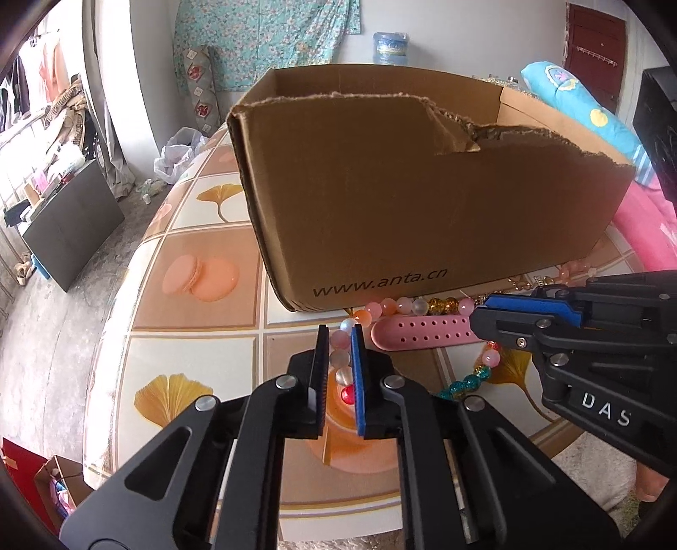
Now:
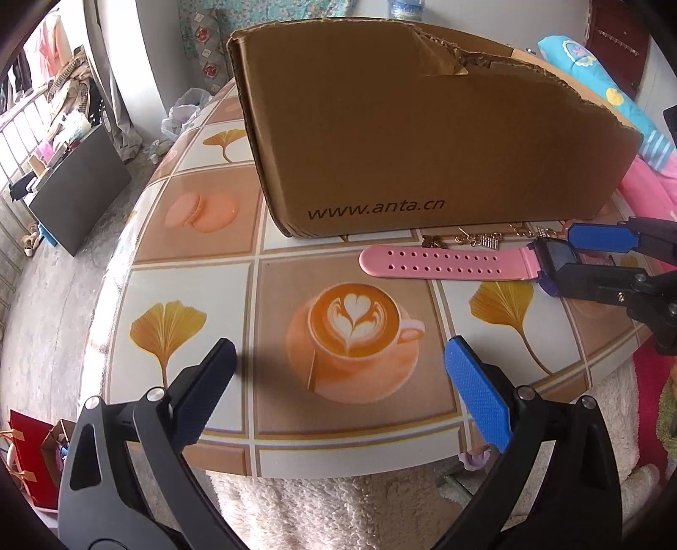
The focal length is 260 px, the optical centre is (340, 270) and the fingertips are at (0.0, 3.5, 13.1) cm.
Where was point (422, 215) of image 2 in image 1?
[426, 283]
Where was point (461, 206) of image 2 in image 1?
[463, 271]
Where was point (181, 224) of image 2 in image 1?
[179, 290]
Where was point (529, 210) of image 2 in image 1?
[528, 263]
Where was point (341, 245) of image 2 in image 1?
[346, 318]
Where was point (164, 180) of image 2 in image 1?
[159, 237]
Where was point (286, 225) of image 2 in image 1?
[290, 302]
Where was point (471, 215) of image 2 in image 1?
[472, 278]
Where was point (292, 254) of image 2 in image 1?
[297, 329]
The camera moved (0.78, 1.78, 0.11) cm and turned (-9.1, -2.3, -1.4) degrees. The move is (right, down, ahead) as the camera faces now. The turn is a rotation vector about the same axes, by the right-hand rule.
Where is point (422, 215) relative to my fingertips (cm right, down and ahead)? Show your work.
In image 1: (426, 283)
Lens distortion: too large to triangulate
Depth by eye ≈ 14.1 cm
Right of the camera ≈ 4.7 cm
Down from the camera ≈ -3.1 cm
From the fingertips = (right, down, depth) - fingertips = (4.7, -3.1, 14.1) - (0.0, 3.5, 13.1) = (4.7, -6.6, 1.0) cm
Would closing now pinch that exact spot? no
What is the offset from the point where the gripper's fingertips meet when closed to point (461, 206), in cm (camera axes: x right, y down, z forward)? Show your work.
In image 1: (463, 271)
Lens distortion: too large to triangulate
Depth by eye ≈ 13.8 cm
Right of the camera ≈ 7.1 cm
Down from the camera ≈ -3.8 cm
From the fingertips = (right, down, depth) - fingertips = (7.1, -3.8, 13.8) - (0.0, 3.5, 13.1) = (7.1, -7.3, 0.7) cm
Would closing now pinch that exact spot? no
